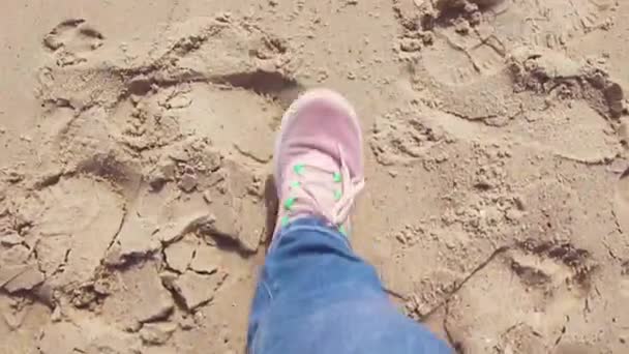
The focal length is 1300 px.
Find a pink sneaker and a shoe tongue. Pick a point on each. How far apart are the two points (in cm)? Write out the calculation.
Pink sneaker: at (319, 160), depth ≈ 152.1 cm
Shoe tongue: at (313, 183), depth ≈ 150.9 cm
Difference in the image plane ≈ 2.7 cm
Depth difference = 152.1 - 150.9 = 1.2 cm
Distance = √(difference in the image plane² + depth difference²) = √(2.7² + 1.2²) = 3.0 cm
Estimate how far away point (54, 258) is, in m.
1.48
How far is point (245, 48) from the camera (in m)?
1.52
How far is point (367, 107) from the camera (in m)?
1.52
